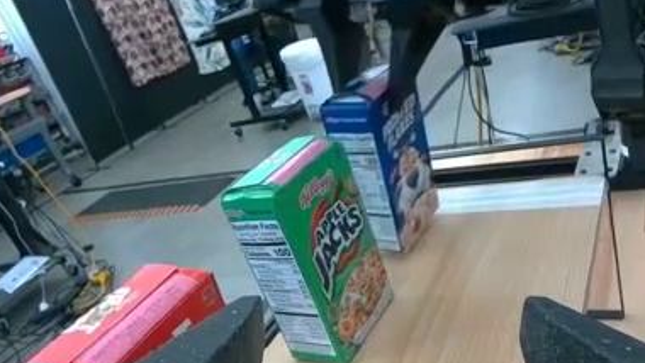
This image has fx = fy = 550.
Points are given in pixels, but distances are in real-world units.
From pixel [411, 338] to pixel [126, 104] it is 18.1 feet.
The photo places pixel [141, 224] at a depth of 11.8 feet.
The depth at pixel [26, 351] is 8.6 feet.
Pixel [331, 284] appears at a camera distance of 1.0 feet.
